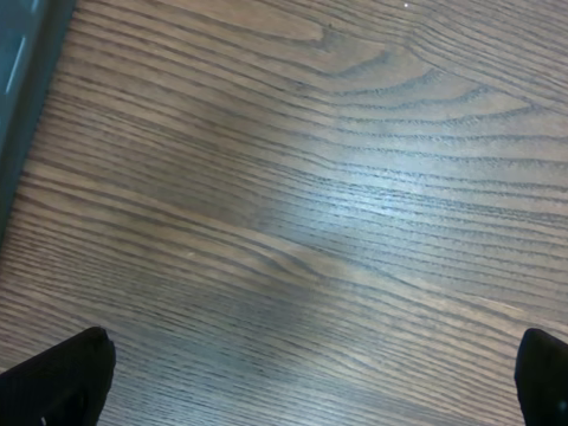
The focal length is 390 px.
Point (303,376) — depth in centimeters? Digits only. 22.4
From this vantage point, how far off is point (207,406) in centimeters? Digits only. 22.5
depth of point (379,192)
Use centimeters. Digits only. 22.1
Does point (459,398) fall at a range of less than 18 cm from the camera? no
How far is point (303,349) from me, looking through this camera in centimeters? Digits only. 22.4
Check: point (457,214) nearer than 50 cm to camera? yes
Distance of point (275,57) from the lens in centimeters? Digits only. 21.8
